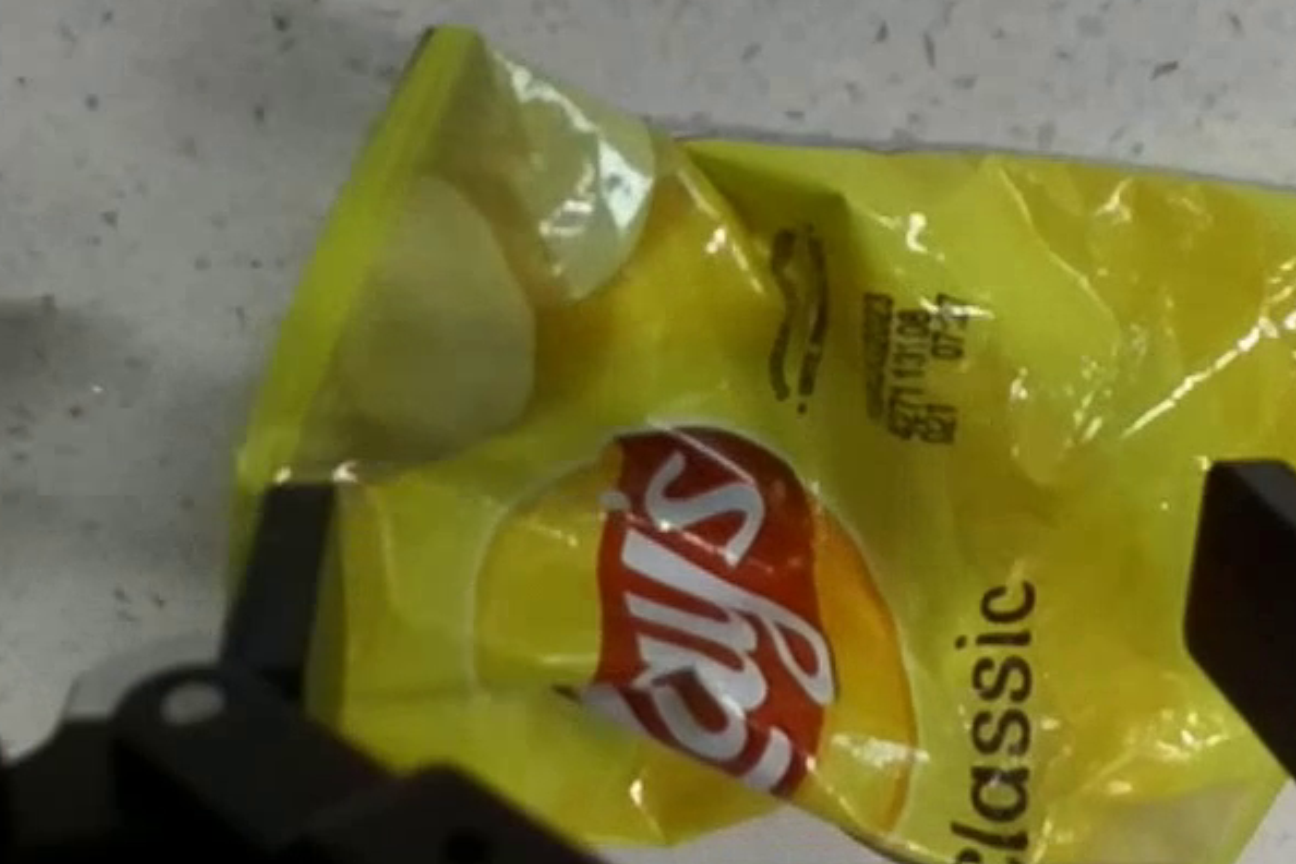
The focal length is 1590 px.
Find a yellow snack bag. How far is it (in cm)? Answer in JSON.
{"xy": [771, 413], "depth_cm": 20.0}
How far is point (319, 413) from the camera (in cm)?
17.9
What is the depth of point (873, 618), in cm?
19.9
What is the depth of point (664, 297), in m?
0.19
